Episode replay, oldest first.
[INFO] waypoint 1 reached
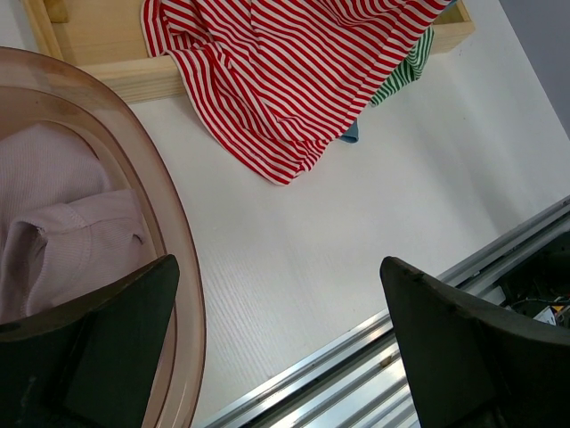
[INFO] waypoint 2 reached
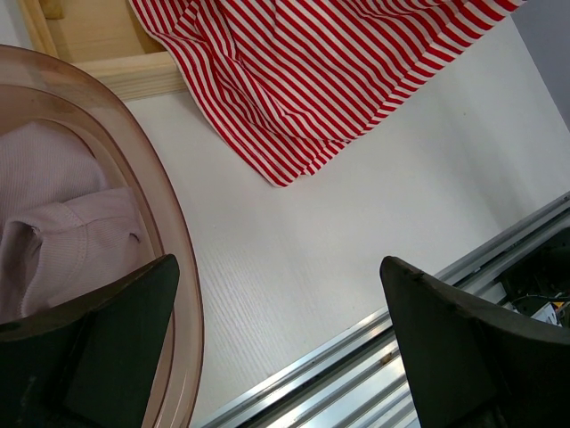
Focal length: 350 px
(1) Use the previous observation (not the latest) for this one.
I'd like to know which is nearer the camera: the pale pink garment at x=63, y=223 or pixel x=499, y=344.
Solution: pixel x=499, y=344
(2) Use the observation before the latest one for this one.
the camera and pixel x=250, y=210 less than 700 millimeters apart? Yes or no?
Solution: yes
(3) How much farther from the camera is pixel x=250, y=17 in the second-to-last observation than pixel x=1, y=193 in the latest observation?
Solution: 149 millimeters
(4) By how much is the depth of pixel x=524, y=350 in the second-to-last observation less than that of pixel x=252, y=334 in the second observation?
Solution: 293 millimeters
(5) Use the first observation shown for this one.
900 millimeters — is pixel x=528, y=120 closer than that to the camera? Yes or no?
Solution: yes
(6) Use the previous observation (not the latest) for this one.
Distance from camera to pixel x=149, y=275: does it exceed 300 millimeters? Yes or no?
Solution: no
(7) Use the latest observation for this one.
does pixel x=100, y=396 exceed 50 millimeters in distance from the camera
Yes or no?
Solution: yes
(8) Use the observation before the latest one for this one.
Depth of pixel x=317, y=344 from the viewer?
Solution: around 379 millimeters
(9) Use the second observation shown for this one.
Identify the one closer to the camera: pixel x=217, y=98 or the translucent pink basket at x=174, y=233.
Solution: the translucent pink basket at x=174, y=233
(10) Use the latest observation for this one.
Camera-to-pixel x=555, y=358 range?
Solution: around 54 millimeters
